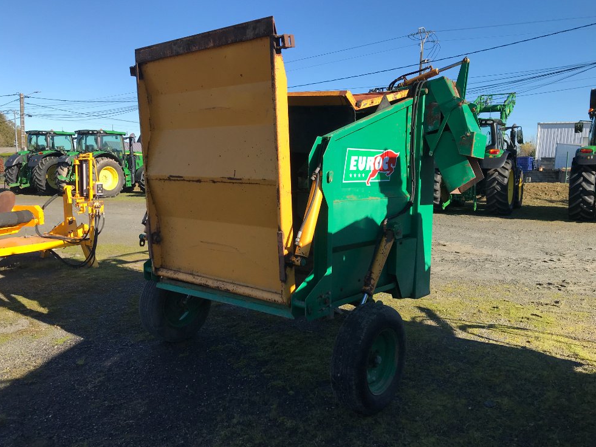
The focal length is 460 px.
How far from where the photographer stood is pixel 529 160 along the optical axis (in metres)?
29.4

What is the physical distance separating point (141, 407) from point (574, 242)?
8212 millimetres

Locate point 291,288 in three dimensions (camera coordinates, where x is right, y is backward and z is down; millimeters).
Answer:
(-43, -2950, 415)

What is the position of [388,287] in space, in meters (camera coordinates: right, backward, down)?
(0.71, -3.62, 0.50)

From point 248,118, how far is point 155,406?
1980mm

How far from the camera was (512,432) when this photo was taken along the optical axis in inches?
110

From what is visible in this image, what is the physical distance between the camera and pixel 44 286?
572 cm

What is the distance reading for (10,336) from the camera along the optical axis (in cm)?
418

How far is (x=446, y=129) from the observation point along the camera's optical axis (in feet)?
11.8

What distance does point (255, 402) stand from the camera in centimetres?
312

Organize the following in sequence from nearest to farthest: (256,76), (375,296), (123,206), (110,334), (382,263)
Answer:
(256,76), (382,263), (110,334), (375,296), (123,206)

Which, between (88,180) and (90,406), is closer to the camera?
(90,406)

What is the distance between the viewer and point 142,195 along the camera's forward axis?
702 inches

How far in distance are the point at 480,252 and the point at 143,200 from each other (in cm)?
1209

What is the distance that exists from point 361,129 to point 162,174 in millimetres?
1461

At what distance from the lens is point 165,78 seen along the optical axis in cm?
325

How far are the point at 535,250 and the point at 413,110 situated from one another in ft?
17.9

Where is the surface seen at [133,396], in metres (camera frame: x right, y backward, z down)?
(-1.13, -3.19, 1.19)

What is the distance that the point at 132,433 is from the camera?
276 cm

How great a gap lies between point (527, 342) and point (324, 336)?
176 centimetres

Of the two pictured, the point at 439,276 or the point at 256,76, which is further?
the point at 439,276

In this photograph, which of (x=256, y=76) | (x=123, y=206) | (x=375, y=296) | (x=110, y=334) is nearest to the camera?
(x=256, y=76)
